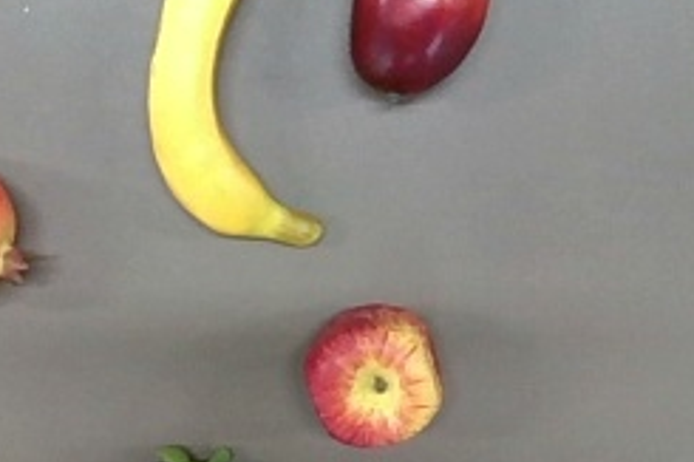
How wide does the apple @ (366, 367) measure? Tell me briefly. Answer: 2.4 inches or so.
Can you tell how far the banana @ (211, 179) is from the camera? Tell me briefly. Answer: Estimated at 21.3 inches.
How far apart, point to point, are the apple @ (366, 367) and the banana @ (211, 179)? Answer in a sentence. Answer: I get 4.7 inches.
